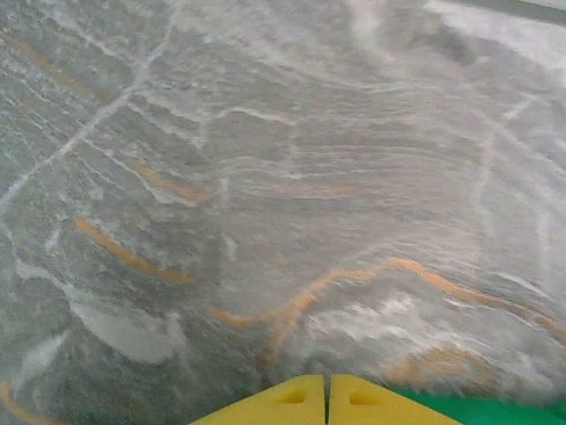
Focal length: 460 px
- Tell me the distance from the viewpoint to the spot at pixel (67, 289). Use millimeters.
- Approximately 113 millimeters.
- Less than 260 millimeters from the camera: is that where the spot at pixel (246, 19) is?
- Yes.
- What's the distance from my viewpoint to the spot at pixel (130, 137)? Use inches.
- Approximately 4.7 inches.
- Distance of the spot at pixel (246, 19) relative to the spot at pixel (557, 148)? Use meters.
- Approximately 0.114 meters.
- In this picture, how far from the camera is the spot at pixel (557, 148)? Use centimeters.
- Approximately 15.4 centimeters.
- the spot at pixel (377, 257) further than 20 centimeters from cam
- No.
